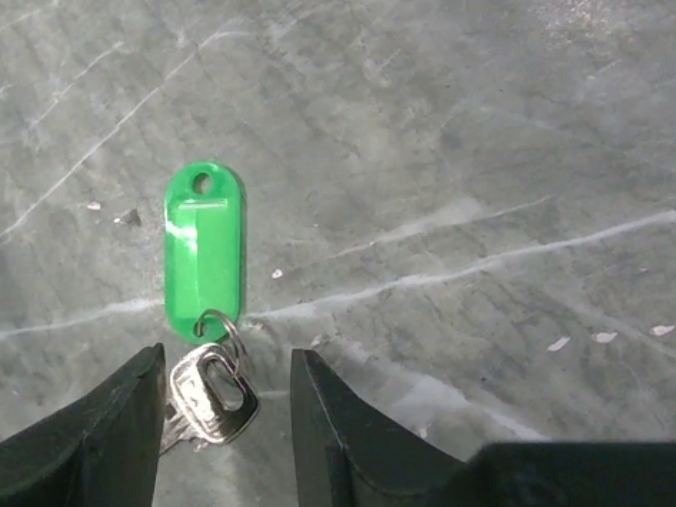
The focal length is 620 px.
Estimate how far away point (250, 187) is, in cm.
16.5
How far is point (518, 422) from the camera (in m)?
0.135
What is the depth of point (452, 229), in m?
0.144
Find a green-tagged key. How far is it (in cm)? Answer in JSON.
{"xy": [205, 200], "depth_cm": 16.6}
